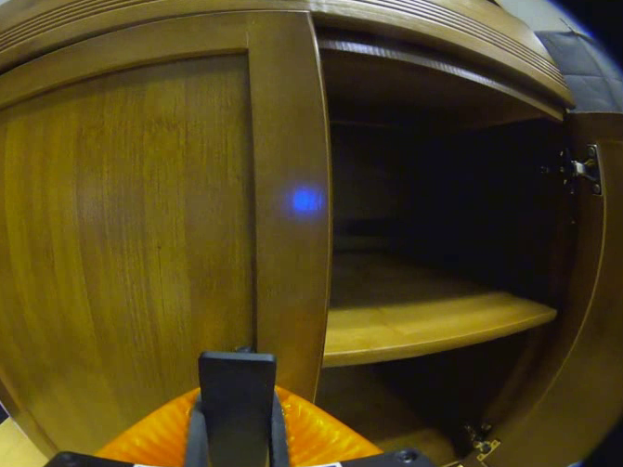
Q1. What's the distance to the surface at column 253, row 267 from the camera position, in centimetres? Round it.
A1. About 13cm from the camera.

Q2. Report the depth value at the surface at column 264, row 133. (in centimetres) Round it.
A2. About 13cm from the camera.

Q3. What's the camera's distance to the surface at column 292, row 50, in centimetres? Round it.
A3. 12cm, roughly.

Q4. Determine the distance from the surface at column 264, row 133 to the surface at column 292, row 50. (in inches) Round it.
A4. Looks like 2in.

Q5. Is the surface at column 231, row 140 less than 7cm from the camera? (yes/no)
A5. No

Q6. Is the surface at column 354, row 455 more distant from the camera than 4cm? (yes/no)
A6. Yes

